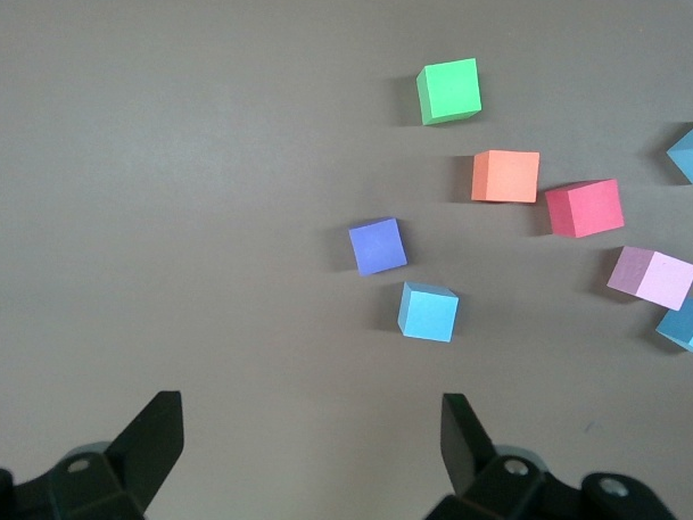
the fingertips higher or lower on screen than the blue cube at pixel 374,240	lower
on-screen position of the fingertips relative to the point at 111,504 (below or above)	above
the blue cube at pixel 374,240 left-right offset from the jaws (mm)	right: 53
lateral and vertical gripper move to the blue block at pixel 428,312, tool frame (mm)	right: 121; down: 47
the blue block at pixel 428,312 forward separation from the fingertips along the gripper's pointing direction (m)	0.38
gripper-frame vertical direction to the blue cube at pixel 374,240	up
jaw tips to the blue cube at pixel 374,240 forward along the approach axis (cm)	38
